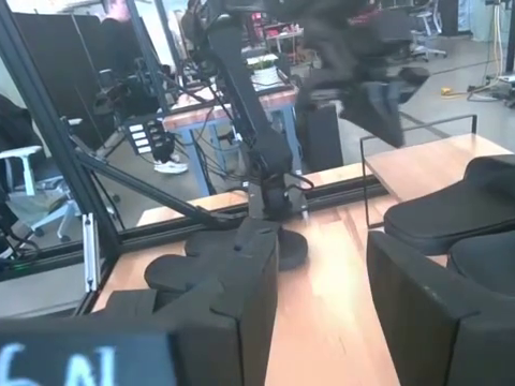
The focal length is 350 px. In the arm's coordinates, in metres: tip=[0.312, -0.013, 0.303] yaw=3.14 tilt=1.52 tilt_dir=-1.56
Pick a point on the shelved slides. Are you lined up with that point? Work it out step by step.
Shelved slides: at (510, 209)
Where the gripper would land, going straight down: below the picture
Gap right in the picture: about 0.183 m
Gap up in the picture: about 0.216 m
Picture right, in the arm's axes = (cos(yaw), sin(yaw)) = (cos(3.14), sin(3.14)) = (-1.000, 0.002)
Picture up, in the arm's axes = (-sin(yaw), cos(yaw)) = (-0.002, -1.000)
Move = gap right * picture right + gap up * picture up = 0.183 * (-1.000, 0.002) + 0.216 * (-0.002, -1.000) = (-0.183, -0.216) m
Goal = tip + move = (0.312, -0.013) + (-0.183, -0.216) = (0.129, -0.229) m
Distance to move = sqrt((-0.183)^2 + (-0.216)^2) = 0.283 m
Lined up (within 0.02 m)? 0.283 >= 0.02, so no
